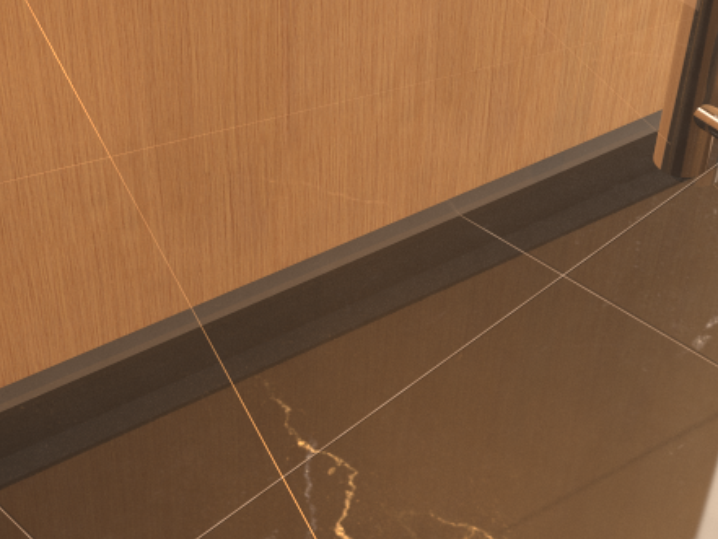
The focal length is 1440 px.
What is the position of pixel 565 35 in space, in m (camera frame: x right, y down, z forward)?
(0.07, -0.08, 0.47)

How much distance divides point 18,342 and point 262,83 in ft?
0.33

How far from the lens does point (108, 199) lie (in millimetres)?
392

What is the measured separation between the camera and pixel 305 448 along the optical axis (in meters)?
0.51

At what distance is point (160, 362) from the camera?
0.44 meters

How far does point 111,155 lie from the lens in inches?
15.1

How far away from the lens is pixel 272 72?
40 centimetres

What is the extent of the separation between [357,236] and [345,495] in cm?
13

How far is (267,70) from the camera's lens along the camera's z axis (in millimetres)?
400

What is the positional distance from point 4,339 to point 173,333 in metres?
0.06

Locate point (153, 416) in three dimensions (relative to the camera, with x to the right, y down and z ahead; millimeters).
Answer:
(-65, 46, 454)

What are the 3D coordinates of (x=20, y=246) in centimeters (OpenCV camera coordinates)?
(-9, -1, 38)

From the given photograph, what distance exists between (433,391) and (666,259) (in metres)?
0.12

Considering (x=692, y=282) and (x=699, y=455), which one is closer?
(x=692, y=282)

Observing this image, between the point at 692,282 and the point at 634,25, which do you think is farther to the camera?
the point at 692,282

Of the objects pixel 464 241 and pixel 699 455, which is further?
pixel 699 455

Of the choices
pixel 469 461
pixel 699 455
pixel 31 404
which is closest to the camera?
pixel 31 404

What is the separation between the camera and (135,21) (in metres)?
0.36

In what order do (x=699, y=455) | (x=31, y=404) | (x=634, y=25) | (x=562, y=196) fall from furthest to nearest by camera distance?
(x=699, y=455), (x=562, y=196), (x=634, y=25), (x=31, y=404)

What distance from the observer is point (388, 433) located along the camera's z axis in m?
0.54

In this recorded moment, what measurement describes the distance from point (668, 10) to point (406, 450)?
0.19 meters

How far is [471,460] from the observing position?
0.58 m

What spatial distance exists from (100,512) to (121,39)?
0.56 ft
